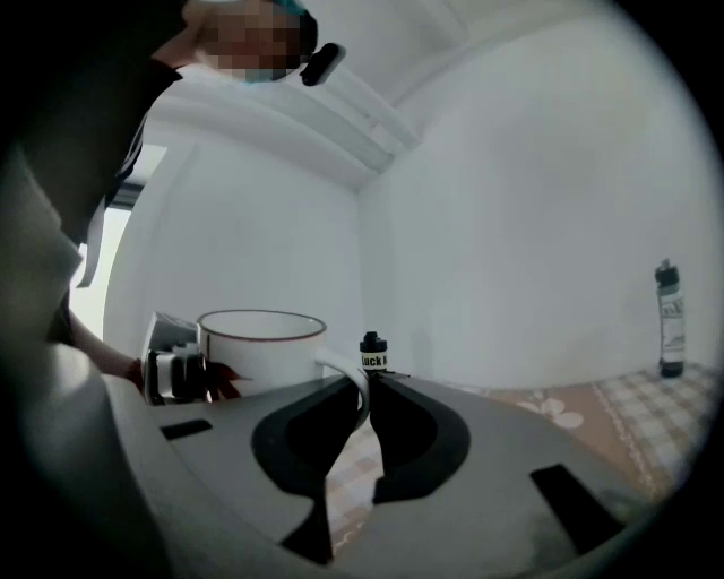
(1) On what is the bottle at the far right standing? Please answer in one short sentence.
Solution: The bottle is standing on a checked cloth.
(2) What's the depth to the cup at pixel <264, 344>? Use a full sentence.
Solution: By my estimate, the cup at pixel <264, 344> is 7.3 cm from the camera.
(3) Does the surface at <499, 303> lie farther from the camera than the surface at <433, 173>?
Solution: no
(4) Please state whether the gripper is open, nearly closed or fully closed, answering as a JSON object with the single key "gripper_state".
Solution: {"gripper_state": "nearly closed"}
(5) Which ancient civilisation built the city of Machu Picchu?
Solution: The Inca civilisation
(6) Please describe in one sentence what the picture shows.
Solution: A wide-angle view from a gripper shows a white mug with a dark reddish rim near its jaws, two dark-capped bottles or containers, a patterned tablecloth, plain white walls, and a person with an obscured face at the upper left.
